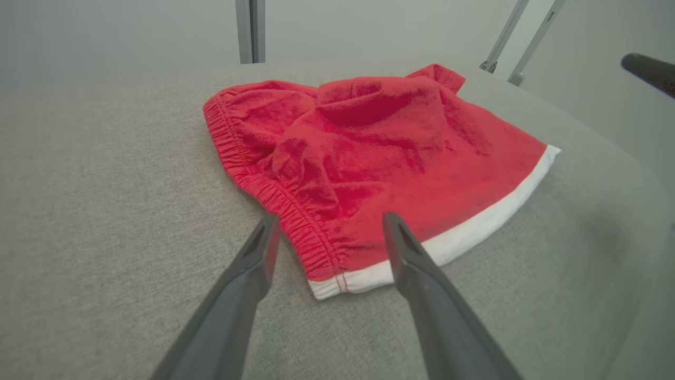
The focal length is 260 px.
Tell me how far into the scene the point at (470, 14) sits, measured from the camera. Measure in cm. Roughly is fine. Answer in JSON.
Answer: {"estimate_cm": 85}
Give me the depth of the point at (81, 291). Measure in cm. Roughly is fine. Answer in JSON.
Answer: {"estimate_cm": 12}
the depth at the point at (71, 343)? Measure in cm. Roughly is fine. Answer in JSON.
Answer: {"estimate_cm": 11}
